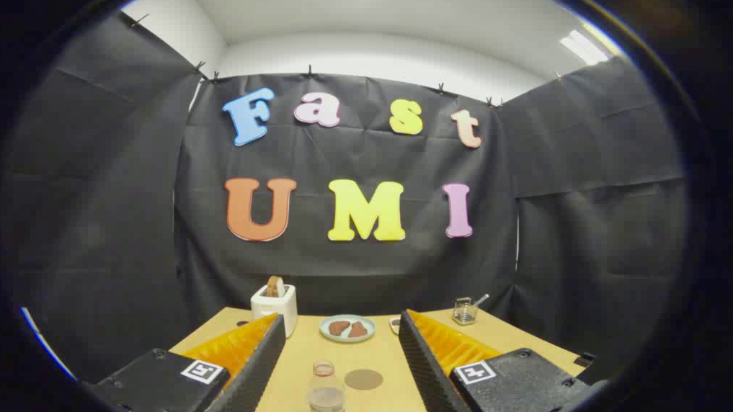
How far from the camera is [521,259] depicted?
1.141m

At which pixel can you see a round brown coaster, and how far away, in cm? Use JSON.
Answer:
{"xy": [363, 379], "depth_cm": 43.0}

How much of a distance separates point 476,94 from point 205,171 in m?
1.838

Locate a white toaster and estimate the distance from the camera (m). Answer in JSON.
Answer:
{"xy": [275, 305], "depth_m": 0.607}

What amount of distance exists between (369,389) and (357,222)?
29.68 inches

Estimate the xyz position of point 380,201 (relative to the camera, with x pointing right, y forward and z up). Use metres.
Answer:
(0.066, 1.071, 0.025)

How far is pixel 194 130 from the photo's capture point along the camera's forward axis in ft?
2.961

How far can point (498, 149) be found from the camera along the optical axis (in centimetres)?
132.2

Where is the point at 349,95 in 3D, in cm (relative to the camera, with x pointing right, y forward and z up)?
(-7.6, 118.9, 71.4)

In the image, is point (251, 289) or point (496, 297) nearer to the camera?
point (251, 289)

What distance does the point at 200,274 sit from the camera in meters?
0.815

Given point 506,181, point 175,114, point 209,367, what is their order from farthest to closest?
point 506,181, point 175,114, point 209,367

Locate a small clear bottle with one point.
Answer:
(326, 395)

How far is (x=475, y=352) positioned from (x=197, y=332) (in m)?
0.879

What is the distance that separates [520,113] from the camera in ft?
3.979

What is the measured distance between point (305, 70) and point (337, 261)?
4.186 ft

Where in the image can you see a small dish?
(394, 325)

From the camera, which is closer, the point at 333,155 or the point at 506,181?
the point at 333,155

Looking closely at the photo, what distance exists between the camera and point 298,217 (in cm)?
96.9

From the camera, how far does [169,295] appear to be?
66.9 cm

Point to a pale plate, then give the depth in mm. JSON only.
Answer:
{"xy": [347, 328], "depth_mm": 727}

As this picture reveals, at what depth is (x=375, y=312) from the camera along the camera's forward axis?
942mm

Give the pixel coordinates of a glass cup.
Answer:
[464,310]
